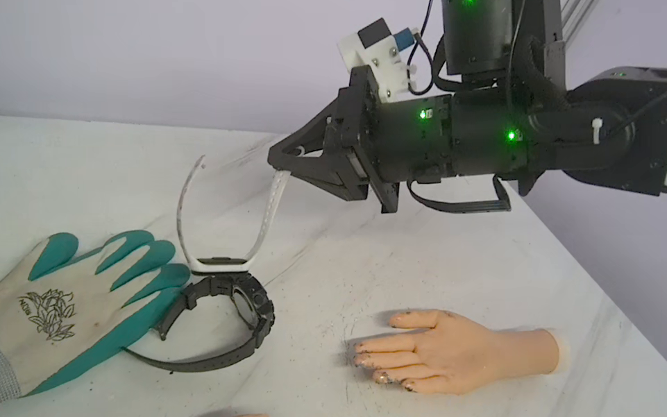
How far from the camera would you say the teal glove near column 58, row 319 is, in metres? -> 0.360 m
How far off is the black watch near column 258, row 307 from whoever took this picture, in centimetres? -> 39.7 cm
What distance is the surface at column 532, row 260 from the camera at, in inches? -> 27.4 in
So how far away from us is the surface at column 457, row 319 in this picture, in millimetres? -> 467 mm
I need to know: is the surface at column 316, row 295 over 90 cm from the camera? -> no
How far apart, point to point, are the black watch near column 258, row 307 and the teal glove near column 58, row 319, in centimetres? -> 15.3 cm
